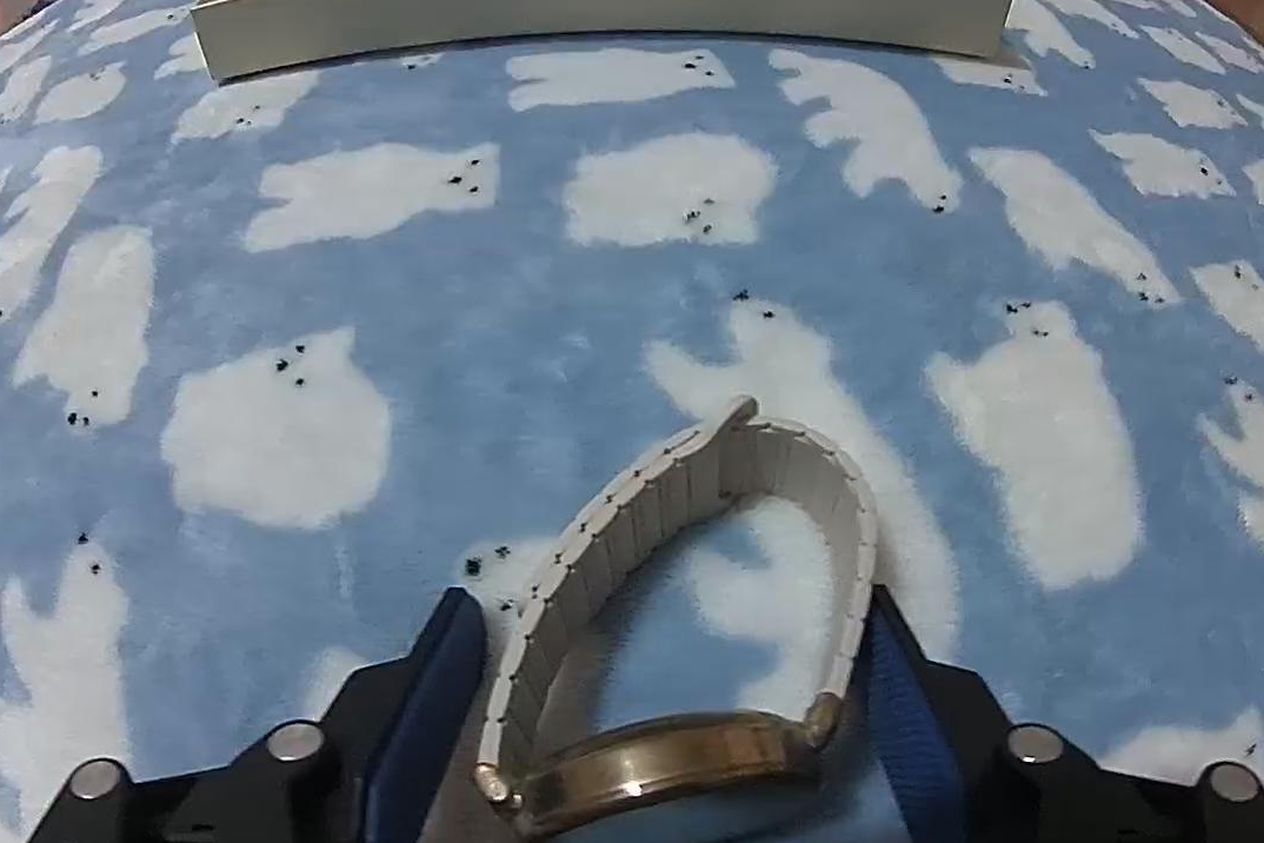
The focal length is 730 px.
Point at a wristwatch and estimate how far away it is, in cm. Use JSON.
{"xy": [652, 789], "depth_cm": 7.8}
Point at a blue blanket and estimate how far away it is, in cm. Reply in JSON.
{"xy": [130, 427], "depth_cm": 13.8}
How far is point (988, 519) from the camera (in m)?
0.14
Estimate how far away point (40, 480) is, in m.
0.13
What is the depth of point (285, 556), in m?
0.12
